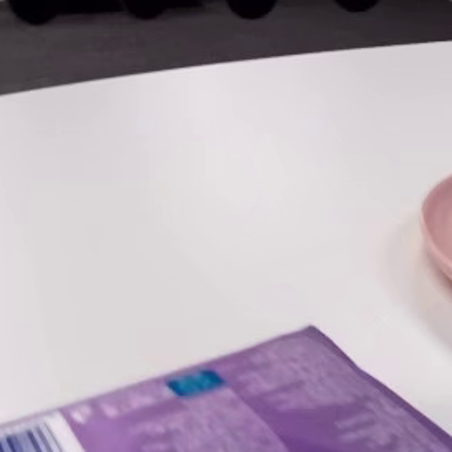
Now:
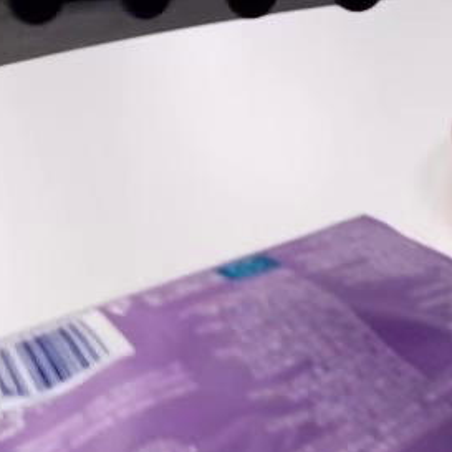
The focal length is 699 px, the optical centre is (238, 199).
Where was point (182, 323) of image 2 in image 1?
[132, 440]
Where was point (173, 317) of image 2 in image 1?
[124, 432]
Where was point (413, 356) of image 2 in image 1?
out of view
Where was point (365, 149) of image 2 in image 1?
[338, 220]
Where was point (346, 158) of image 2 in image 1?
[319, 228]
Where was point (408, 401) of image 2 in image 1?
out of view
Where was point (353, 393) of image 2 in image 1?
out of view
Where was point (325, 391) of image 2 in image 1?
out of view
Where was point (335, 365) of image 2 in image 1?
out of view
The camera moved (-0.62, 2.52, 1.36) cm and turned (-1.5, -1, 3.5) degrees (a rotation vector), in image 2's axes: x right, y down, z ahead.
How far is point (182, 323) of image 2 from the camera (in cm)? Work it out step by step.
In image 1: (132, 440)
Lens distortion: too large to triangulate
Estimated depth ~ 12.5 cm
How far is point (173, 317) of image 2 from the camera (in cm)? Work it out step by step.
In image 1: (124, 432)
Lens distortion: too large to triangulate
Estimated depth ~ 12.7 cm
